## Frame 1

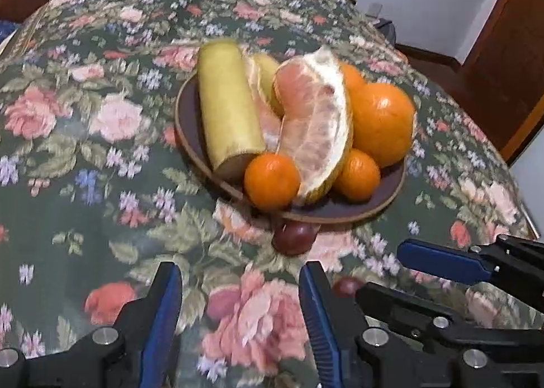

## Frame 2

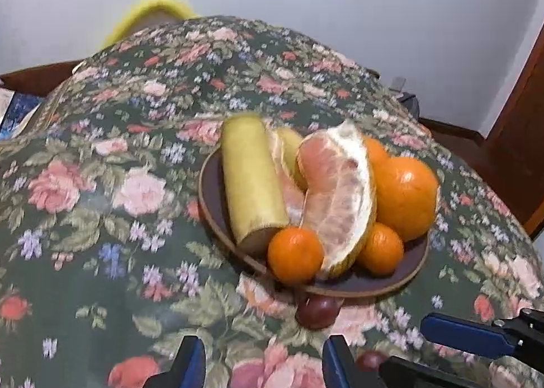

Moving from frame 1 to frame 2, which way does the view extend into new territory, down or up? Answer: up
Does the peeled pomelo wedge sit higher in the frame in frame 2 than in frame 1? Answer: no
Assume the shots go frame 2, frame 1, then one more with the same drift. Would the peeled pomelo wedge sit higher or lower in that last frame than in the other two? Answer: higher
